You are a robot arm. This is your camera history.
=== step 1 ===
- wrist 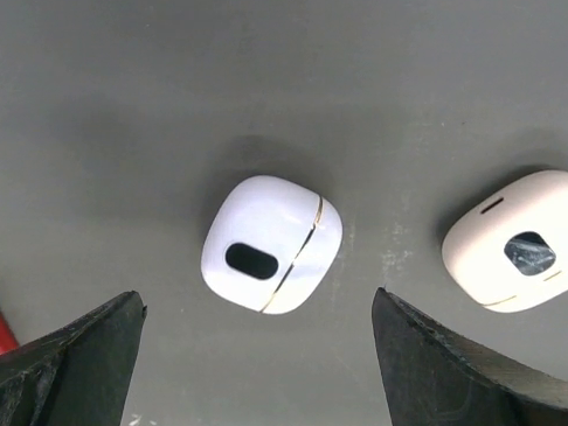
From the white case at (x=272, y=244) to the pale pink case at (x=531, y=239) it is 8 cm.
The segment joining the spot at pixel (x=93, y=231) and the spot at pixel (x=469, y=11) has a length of 16 cm.
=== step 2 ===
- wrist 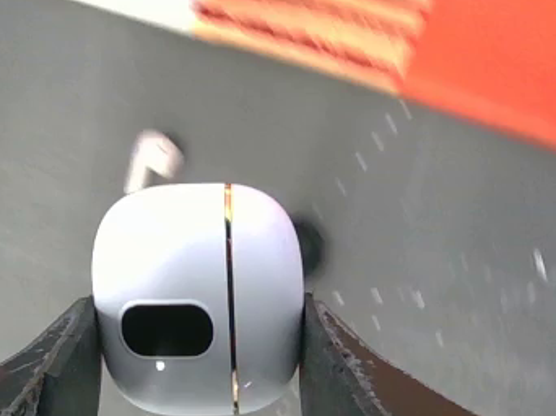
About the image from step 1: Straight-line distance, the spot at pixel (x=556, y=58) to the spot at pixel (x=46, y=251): 20 cm.
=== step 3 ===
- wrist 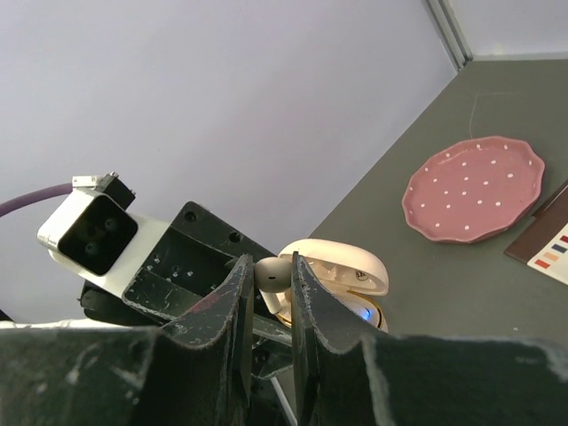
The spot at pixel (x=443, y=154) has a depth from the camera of 59 cm.
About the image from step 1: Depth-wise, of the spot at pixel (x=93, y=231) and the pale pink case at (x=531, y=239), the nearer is the pale pink case at (x=531, y=239).
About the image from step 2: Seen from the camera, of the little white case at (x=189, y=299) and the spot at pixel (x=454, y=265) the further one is the spot at pixel (x=454, y=265).
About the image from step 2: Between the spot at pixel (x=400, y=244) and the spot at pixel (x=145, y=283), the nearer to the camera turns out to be the spot at pixel (x=145, y=283).
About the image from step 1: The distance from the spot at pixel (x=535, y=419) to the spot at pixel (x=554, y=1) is 13 cm.
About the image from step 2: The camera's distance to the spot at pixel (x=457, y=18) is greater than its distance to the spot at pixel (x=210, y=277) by 14 cm.
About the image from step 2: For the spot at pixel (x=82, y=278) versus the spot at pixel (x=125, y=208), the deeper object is the spot at pixel (x=82, y=278).
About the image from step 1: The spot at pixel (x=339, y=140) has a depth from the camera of 16 cm.
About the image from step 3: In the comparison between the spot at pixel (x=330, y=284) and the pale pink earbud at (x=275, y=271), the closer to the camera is the pale pink earbud at (x=275, y=271).
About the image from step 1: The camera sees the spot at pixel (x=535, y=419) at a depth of 6 cm.
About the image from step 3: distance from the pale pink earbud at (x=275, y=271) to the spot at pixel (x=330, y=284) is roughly 4 cm
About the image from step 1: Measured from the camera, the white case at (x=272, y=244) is 16 cm away.
